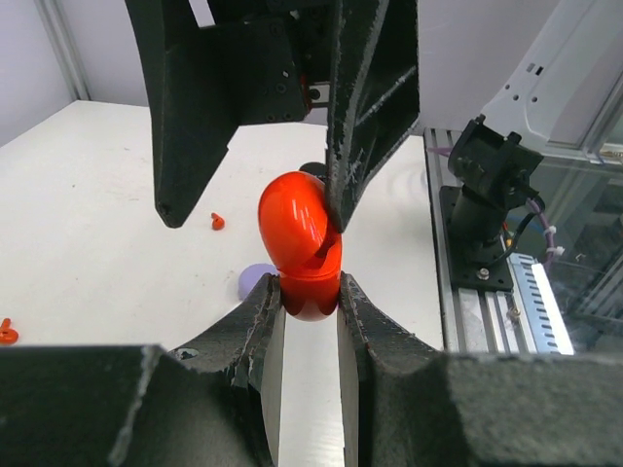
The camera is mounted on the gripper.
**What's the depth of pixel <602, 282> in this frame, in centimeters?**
46.2 centimeters

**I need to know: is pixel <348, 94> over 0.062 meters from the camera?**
yes

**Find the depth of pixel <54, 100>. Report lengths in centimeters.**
74.9 centimeters

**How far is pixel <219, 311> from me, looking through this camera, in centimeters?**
39.8 centimeters

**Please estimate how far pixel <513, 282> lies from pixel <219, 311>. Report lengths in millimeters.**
334 millimeters

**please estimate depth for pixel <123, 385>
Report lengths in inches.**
1.3 inches

